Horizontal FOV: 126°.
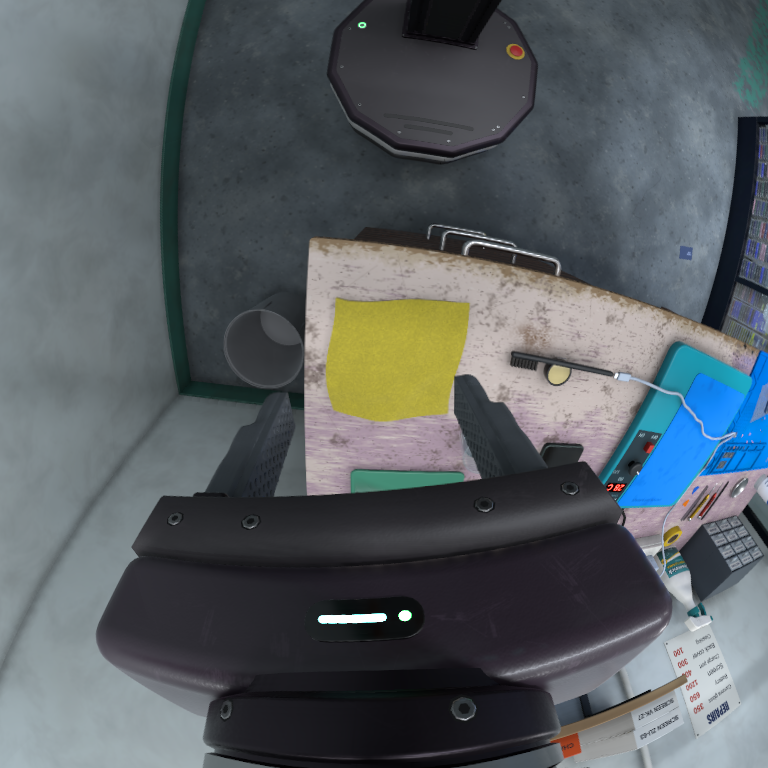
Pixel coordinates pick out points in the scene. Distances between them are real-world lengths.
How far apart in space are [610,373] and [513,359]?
131 millimetres

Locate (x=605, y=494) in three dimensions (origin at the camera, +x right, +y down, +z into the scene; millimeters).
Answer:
(49, 25, 64)

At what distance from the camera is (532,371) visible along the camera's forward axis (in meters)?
0.408

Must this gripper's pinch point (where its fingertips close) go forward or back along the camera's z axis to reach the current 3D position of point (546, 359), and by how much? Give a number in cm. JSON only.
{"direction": "forward", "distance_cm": 21.5}

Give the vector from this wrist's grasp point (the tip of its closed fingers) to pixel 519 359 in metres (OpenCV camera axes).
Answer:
(0.164, -0.037, 0.223)

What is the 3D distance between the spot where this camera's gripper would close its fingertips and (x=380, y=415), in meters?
0.271

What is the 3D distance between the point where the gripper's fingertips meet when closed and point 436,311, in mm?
232

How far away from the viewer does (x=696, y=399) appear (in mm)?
403

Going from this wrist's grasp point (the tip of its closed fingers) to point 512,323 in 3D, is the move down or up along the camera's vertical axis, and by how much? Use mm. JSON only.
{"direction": "up", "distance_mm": 78}

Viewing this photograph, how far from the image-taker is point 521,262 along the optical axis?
2.118 feet

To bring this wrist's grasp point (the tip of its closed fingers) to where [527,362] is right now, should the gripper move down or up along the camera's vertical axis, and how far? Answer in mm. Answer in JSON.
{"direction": "up", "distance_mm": 34}

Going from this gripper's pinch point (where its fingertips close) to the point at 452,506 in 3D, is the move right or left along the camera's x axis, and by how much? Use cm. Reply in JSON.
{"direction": "right", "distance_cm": 2.0}

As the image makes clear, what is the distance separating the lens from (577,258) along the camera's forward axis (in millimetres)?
1029

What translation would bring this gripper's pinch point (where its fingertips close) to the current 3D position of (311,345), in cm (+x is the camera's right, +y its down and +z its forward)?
(-7.8, -5.3, 23.0)

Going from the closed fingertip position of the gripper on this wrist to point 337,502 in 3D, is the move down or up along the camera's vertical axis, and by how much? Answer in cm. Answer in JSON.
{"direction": "down", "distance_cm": 1.7}

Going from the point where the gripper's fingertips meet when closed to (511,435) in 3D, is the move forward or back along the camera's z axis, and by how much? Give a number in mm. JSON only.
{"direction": "back", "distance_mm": 53}

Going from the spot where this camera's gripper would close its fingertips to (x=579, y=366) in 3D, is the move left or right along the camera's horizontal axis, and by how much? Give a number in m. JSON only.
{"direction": "right", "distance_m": 0.241}

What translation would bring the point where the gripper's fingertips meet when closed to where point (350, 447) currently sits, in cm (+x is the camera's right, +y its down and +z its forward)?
(-4.0, 7.8, 30.2)
